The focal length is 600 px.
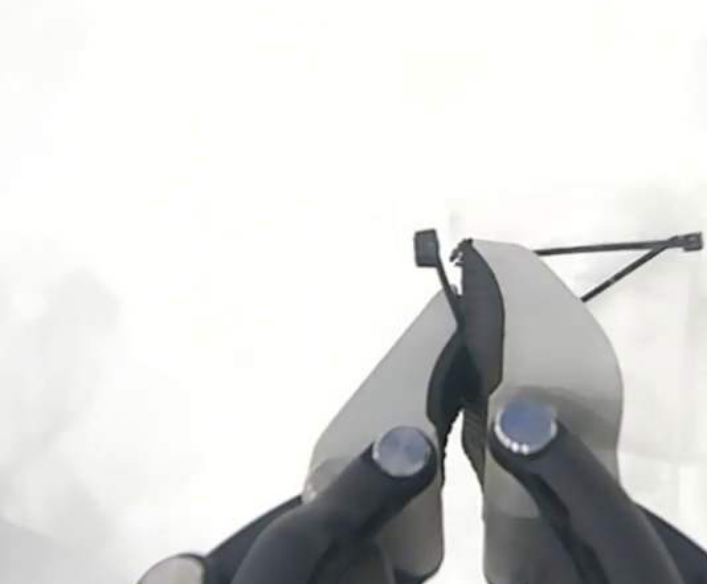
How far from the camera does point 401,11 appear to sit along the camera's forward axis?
0.219 m

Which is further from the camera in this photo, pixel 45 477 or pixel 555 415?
pixel 45 477

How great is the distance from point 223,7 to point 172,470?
0.234 metres

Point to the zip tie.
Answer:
[442, 272]

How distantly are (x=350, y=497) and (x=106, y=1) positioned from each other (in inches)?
11.83

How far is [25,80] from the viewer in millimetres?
354

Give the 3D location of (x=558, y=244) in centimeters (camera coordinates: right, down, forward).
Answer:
(7.2, -1.7, 19.7)

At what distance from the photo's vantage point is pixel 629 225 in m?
0.181

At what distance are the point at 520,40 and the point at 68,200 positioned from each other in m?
0.260

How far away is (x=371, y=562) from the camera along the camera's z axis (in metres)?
0.082

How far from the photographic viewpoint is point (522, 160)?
200 millimetres

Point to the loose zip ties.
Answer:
(644, 248)

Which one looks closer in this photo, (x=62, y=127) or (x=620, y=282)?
(x=620, y=282)

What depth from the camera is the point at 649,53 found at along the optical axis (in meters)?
0.169

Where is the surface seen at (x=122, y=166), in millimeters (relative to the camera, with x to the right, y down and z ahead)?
(-107, -62, 329)

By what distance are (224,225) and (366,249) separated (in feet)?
0.262

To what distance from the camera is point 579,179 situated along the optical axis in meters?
0.189

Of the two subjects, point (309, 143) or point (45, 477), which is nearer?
point (309, 143)

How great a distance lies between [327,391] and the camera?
273 millimetres
